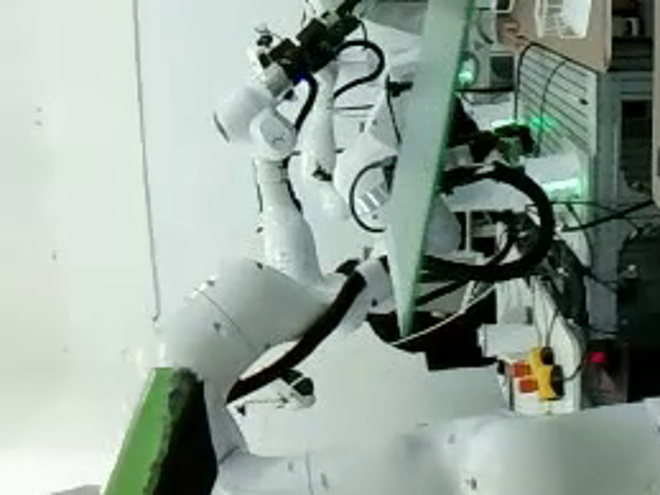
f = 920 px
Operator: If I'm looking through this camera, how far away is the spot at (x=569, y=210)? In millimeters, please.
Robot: About 1929 millimeters
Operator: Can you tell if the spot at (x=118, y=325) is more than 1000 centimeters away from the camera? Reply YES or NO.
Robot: NO
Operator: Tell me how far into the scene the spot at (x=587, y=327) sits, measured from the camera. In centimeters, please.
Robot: About 203.7 centimeters
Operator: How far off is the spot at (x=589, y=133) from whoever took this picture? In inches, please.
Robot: About 74.8 inches
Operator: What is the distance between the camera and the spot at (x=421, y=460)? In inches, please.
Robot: About 35.2 inches
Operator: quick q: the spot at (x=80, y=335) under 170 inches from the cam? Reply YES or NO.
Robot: NO
